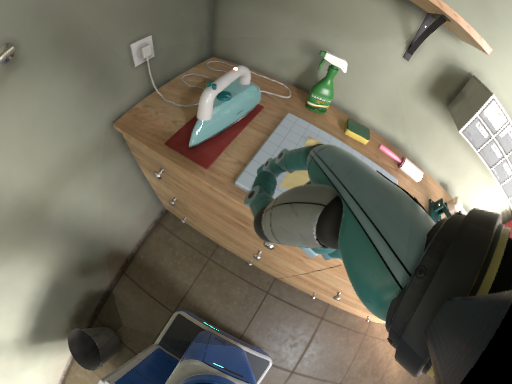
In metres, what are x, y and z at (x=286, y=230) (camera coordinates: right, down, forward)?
(0.016, 0.020, 0.101)

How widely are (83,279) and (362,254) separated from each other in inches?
43.88

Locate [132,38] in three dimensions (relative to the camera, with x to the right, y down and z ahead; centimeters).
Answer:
(-36.4, -45.3, 37.4)

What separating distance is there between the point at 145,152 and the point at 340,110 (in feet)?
2.380

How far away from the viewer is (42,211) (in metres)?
0.349

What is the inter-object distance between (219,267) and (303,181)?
0.836m

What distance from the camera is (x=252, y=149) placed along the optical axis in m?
0.517

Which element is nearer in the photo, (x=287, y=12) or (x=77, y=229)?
(x=287, y=12)

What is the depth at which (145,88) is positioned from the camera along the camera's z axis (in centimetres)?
55.5

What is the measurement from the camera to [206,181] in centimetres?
45.3

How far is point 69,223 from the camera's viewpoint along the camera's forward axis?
0.481 metres

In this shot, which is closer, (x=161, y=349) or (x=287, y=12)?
(x=287, y=12)

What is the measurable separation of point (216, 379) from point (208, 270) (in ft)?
2.478

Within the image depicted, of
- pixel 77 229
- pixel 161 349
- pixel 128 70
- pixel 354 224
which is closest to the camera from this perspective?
pixel 354 224

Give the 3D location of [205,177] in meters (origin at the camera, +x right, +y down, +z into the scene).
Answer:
(-0.120, -0.034, 0.457)

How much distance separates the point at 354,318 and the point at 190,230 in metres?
1.238

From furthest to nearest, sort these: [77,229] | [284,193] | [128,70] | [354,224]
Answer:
1. [77,229]
2. [128,70]
3. [284,193]
4. [354,224]

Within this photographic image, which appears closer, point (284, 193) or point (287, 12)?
point (284, 193)

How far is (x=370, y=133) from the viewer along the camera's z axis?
65.3 cm

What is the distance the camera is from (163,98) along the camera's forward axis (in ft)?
1.849

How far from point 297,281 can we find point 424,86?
3.151ft

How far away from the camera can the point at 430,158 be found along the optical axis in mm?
579

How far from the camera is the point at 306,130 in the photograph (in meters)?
0.564
